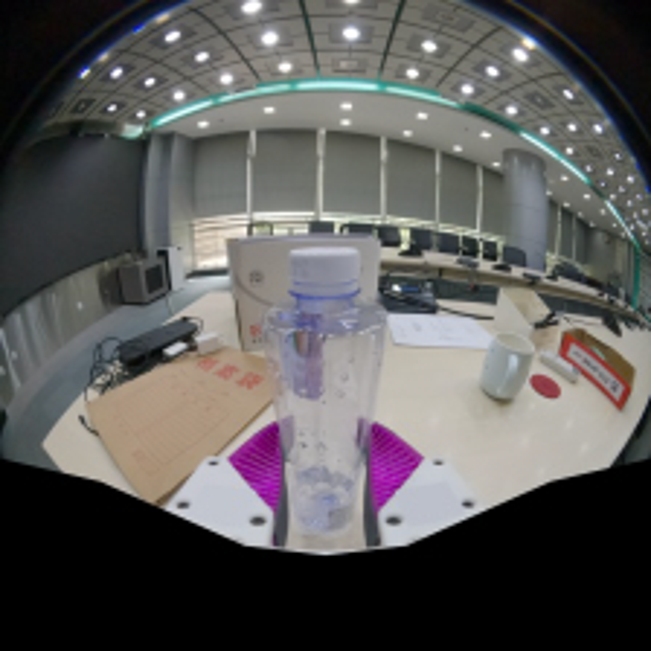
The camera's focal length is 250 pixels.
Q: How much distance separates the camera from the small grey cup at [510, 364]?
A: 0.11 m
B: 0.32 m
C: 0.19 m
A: B
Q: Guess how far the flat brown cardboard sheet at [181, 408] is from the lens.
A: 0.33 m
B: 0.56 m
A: A
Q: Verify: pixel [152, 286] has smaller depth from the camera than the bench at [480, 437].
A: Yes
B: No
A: B
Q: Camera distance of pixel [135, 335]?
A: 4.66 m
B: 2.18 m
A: B
